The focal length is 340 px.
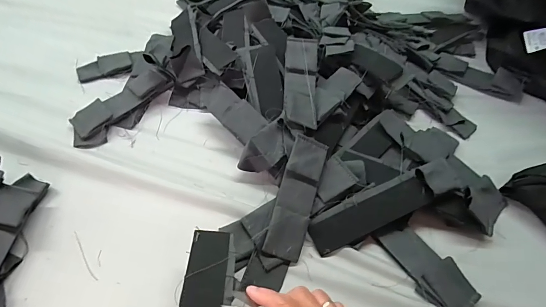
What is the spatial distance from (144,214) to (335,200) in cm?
23.8

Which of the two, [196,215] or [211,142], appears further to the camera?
[211,142]

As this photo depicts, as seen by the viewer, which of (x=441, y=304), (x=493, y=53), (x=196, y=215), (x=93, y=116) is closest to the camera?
(x=441, y=304)

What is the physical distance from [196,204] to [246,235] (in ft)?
0.265

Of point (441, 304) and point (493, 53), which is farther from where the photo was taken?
point (493, 53)

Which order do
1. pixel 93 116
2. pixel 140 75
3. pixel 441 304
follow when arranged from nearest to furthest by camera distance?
1. pixel 441 304
2. pixel 93 116
3. pixel 140 75

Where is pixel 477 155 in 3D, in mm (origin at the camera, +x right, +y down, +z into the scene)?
(306, 3, 509)

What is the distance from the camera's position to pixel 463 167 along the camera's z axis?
0.460 m

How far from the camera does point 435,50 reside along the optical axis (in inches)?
24.75

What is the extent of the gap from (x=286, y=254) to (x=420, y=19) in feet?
1.903

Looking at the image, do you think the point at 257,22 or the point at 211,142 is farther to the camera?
the point at 257,22

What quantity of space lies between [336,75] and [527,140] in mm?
327

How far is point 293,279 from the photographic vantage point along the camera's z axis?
389 mm

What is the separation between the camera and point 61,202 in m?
0.426

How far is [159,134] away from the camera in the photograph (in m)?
0.500

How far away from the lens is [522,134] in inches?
21.71

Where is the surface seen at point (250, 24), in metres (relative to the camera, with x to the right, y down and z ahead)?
(-0.038, -0.216, 0.570)

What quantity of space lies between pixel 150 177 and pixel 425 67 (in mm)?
481

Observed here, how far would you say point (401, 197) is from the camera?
417 mm

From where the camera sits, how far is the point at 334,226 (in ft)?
1.353

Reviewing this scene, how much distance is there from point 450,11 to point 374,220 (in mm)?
581

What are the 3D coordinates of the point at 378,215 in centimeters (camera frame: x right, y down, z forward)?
(12.6, 7.5, 40.7)

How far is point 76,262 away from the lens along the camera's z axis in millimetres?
383
